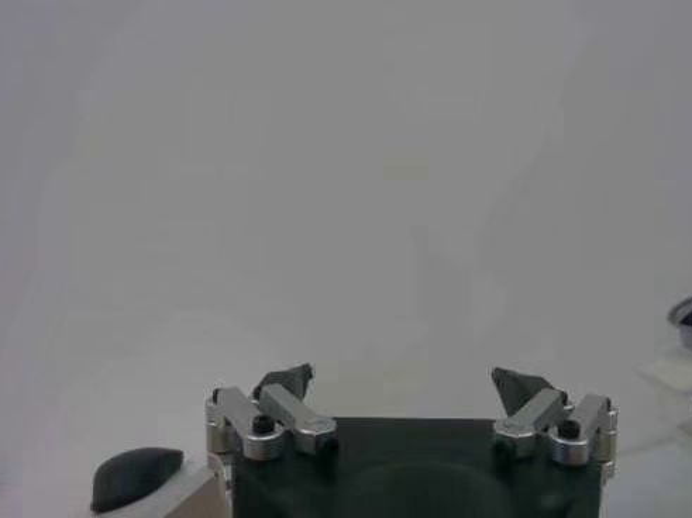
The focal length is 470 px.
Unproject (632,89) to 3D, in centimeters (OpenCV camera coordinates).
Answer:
(38.1, -22.6, 58.3)

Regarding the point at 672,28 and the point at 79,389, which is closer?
the point at 672,28

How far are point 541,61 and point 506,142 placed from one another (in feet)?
0.381

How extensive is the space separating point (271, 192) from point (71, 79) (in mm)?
344

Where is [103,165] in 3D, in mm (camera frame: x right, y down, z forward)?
(-362, -141, 726)

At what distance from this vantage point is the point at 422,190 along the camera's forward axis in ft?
2.105

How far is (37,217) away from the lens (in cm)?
75.7

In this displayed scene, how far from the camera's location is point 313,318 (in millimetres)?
689

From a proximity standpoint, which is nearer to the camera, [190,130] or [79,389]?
[190,130]

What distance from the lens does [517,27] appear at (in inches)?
23.67

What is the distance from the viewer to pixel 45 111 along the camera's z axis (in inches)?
28.79

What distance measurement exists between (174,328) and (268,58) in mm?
424

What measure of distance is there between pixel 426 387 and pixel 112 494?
39.9 centimetres

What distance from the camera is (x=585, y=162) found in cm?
60.0

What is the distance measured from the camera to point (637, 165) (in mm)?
590

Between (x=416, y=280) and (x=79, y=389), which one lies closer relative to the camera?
(x=416, y=280)

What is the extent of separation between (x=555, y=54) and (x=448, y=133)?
174 mm

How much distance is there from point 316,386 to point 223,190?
31.9 centimetres

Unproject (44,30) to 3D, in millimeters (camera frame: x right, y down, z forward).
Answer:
(-439, -334, 713)

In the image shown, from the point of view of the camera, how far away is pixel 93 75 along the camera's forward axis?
27.99 inches

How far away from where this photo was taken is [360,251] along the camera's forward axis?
666 millimetres
